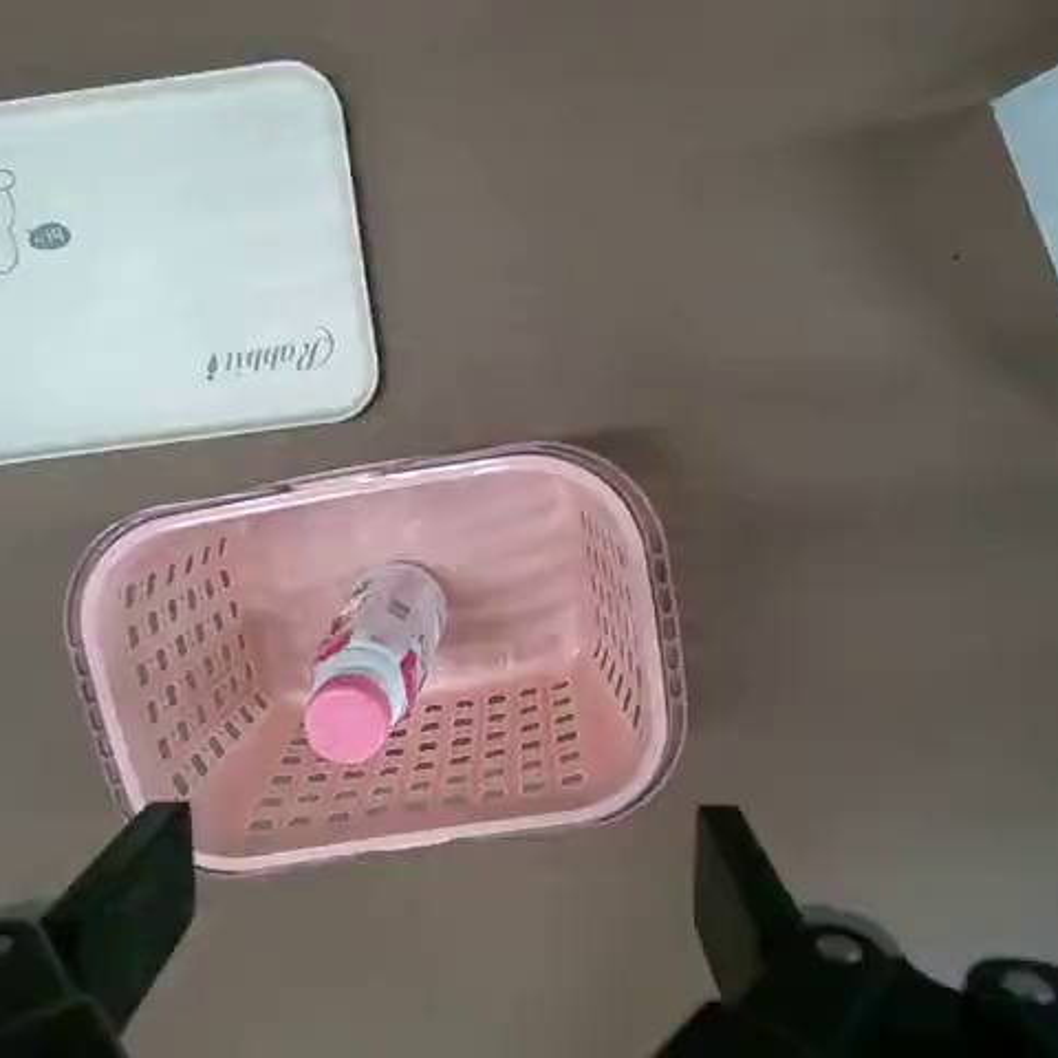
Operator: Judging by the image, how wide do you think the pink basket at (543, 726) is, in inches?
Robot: about 7.9 inches
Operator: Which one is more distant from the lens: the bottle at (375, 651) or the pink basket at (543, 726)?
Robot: the pink basket
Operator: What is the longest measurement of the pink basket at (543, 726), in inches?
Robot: about 11.7 inches
